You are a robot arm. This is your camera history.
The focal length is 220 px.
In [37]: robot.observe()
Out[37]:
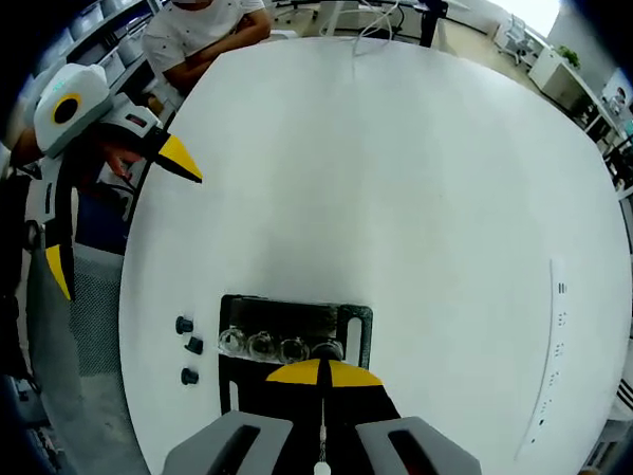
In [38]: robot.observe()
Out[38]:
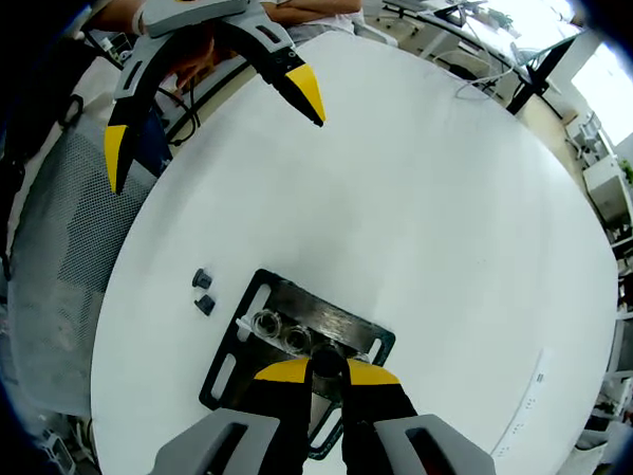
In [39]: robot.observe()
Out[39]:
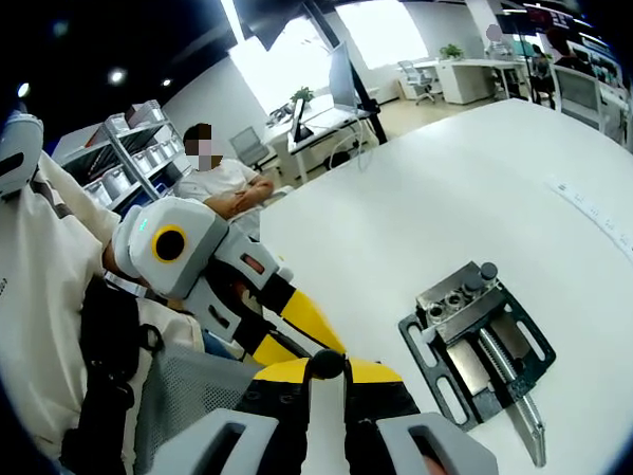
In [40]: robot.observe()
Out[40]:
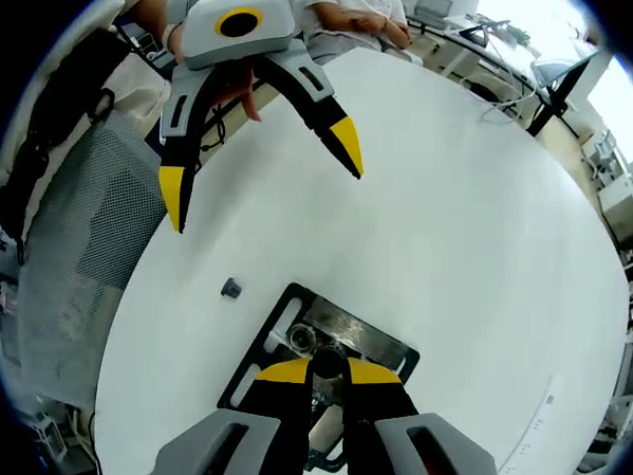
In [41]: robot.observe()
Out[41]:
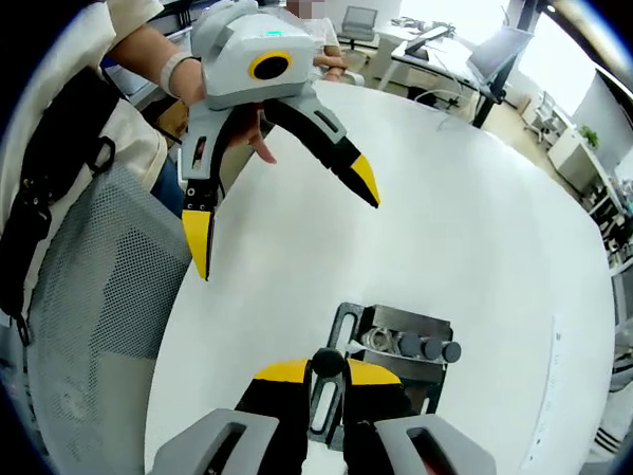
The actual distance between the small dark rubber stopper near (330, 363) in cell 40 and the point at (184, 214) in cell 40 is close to 6 in.
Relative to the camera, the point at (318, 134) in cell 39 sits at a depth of 25 in.
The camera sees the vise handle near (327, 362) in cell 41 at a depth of 4 in.
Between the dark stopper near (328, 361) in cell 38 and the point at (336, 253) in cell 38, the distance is 4 in.
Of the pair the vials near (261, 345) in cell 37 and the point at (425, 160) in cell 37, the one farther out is the point at (425, 160) in cell 37.
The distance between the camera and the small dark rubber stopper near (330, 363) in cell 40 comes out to 5 in.
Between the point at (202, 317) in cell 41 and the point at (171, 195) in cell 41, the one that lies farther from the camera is the point at (171, 195) in cell 41.
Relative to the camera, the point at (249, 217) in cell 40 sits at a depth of 9 in.
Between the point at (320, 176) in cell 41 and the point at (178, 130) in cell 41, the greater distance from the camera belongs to the point at (178, 130) in cell 41.
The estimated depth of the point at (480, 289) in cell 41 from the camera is 9 in.
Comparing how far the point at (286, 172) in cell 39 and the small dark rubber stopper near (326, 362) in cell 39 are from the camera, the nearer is the small dark rubber stopper near (326, 362) in cell 39.
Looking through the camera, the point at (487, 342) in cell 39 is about 6 in away.
